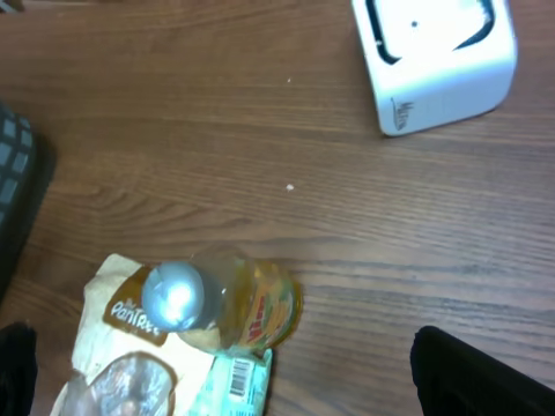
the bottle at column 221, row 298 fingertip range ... 8.3cm.
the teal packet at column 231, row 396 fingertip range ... 21.1cm.
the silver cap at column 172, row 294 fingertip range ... 6.7cm.
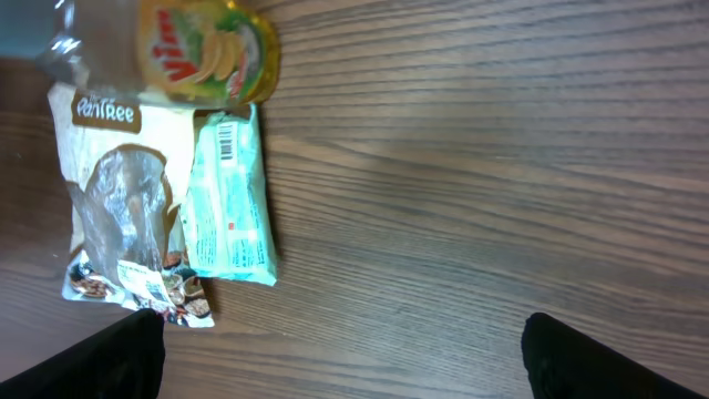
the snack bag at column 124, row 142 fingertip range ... 24.6cm.
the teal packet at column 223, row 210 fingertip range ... 18.9cm.
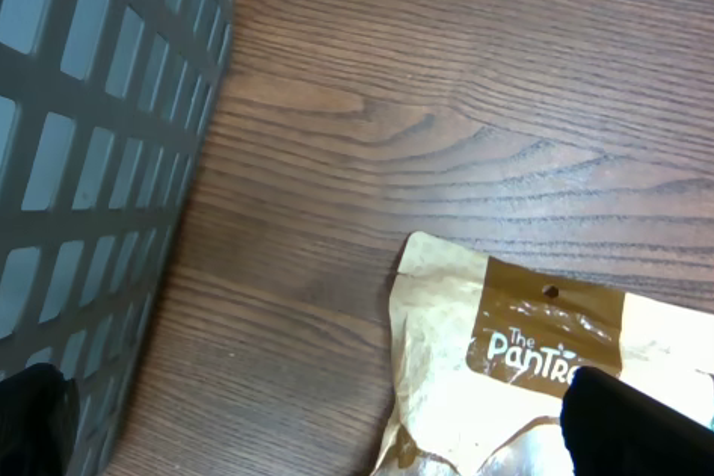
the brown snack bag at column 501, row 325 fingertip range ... 17.7cm.
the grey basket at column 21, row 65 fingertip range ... 9.6cm.
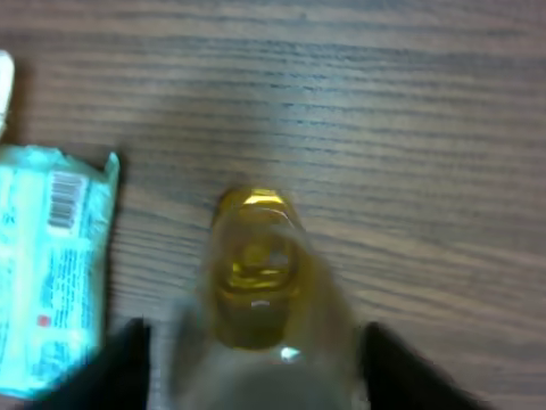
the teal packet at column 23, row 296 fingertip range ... 14.0cm.
